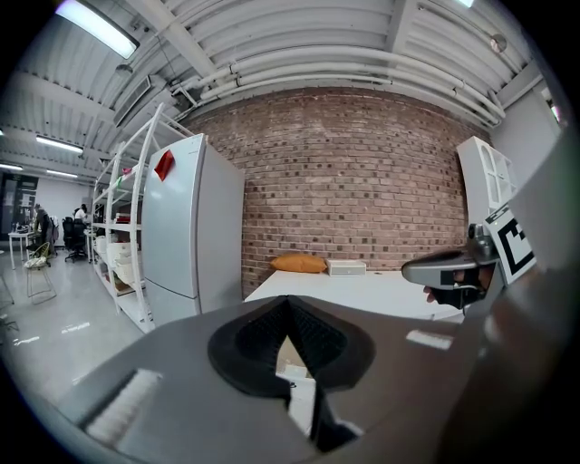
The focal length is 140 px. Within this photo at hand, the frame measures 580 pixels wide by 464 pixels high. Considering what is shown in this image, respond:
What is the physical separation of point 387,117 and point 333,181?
36.29 inches

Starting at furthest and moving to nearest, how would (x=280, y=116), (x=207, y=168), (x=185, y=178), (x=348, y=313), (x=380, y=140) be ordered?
(x=280, y=116) → (x=380, y=140) → (x=207, y=168) → (x=185, y=178) → (x=348, y=313)

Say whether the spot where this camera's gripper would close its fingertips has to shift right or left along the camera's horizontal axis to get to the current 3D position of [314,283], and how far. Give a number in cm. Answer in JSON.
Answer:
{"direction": "right", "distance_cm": 15.7}

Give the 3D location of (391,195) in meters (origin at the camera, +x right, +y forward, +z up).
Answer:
(0.844, 0.934, 0.279)

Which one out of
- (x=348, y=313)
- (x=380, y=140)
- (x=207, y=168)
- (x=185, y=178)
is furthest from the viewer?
(x=380, y=140)

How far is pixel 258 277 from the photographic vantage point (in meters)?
1.151

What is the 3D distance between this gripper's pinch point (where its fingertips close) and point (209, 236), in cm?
75.6

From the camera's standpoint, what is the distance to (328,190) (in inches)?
40.79

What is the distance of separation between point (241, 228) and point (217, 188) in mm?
421

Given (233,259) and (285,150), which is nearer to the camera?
(233,259)

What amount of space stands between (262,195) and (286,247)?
49.2 cm

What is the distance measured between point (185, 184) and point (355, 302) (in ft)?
3.216

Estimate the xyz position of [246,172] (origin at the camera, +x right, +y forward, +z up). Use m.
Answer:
(-0.372, 1.183, 0.528)

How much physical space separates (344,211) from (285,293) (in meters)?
0.748

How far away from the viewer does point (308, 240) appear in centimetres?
106.5

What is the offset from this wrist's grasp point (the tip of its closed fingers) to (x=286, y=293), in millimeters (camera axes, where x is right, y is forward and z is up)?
(-6, 519, -255)

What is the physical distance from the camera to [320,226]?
1047mm

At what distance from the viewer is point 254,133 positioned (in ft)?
3.864

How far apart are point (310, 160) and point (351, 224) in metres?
0.616

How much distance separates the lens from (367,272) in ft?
3.056

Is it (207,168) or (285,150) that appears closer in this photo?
(207,168)

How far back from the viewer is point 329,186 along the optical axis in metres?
1.035

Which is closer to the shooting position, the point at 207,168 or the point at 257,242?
the point at 207,168

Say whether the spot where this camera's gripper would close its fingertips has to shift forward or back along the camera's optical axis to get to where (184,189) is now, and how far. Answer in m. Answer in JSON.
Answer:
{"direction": "forward", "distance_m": 0.460}

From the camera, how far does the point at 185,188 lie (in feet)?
1.868

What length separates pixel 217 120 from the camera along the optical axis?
1.295 meters

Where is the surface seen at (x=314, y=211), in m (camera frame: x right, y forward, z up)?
(0.223, 1.057, 0.143)
